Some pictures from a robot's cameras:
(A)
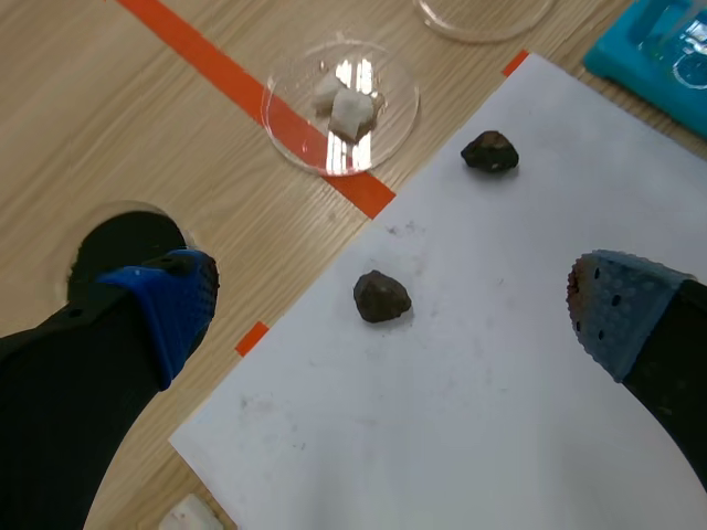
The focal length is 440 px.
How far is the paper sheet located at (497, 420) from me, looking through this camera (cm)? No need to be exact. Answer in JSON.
{"result_cm": 21}

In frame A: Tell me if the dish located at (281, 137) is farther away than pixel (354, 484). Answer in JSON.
{"result": true}

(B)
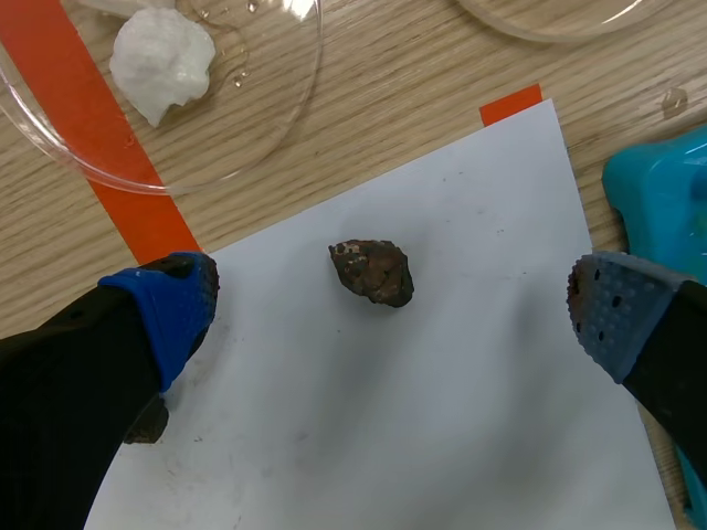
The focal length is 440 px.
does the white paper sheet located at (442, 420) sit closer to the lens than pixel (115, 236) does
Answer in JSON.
{"result": false}

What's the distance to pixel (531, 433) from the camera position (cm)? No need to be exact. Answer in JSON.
{"result_cm": 16}

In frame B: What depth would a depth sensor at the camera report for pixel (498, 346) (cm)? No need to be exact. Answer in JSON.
{"result_cm": 15}

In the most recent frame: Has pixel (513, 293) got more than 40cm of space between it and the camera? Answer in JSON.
{"result": false}

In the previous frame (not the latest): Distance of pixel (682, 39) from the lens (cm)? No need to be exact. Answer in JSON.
{"result_cm": 22}

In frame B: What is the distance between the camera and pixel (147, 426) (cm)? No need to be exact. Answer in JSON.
{"result_cm": 14}

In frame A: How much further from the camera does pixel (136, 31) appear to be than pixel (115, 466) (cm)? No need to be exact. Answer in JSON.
{"result_cm": 7}

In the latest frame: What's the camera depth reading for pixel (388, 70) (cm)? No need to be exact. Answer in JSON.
{"result_cm": 13}

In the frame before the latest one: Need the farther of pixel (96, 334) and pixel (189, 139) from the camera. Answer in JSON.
{"result": "pixel (189, 139)"}

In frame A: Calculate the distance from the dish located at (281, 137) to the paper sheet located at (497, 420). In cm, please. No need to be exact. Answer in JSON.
{"result_cm": 20}

